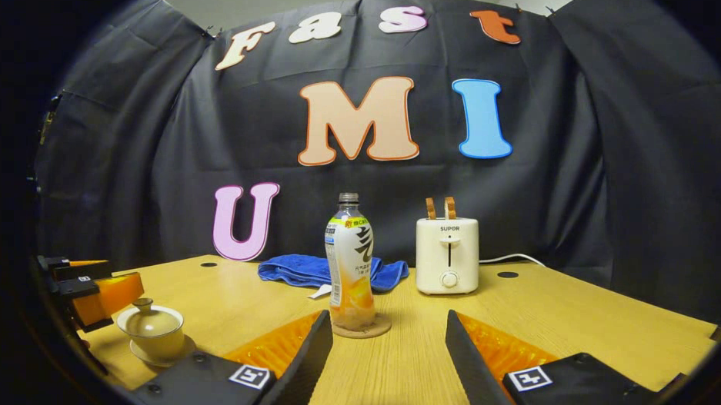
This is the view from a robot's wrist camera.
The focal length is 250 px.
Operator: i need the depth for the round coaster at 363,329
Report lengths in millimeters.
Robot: 308 mm
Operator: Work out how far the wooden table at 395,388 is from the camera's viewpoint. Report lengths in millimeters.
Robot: 170 mm
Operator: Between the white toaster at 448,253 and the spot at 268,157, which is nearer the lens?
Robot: The white toaster at 448,253
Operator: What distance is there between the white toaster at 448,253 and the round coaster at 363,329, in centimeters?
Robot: 22.0 cm
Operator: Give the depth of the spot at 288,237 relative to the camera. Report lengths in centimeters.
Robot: 77.2 cm
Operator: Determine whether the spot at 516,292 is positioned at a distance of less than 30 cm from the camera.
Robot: No
